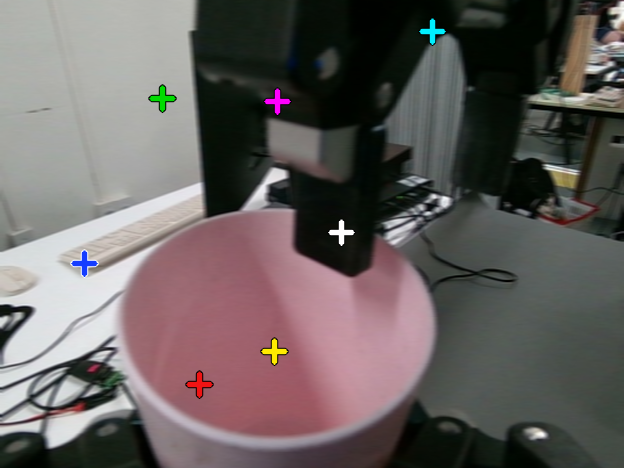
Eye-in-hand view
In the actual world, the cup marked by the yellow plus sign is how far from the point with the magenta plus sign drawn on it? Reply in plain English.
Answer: Straight-line distance, the cup marked by the yellow plus sign to the point with the magenta plus sign drawn on it: 9.4 cm.
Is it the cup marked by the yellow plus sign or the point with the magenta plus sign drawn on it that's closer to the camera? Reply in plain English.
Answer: Of the point with the magenta plus sign drawn on it and the cup marked by the yellow plus sign, the one nearer the lens is the point with the magenta plus sign drawn on it.
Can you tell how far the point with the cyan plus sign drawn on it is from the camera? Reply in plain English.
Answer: The distance from the camera to the point with the cyan plus sign drawn on it is 10.3 cm.
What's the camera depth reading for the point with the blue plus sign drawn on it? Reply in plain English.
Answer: The scene depth at the point with the blue plus sign drawn on it is 95.0 cm.
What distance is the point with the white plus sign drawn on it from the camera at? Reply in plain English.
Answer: The distance between the lens and the point with the white plus sign drawn on it is 12.0 cm.
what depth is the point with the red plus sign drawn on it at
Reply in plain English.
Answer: The camera's distance to the point with the red plus sign drawn on it comes out to 14.5 cm.
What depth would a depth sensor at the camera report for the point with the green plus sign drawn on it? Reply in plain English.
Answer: Judging by eye, the point with the green plus sign drawn on it is 236.8 cm from the camera.
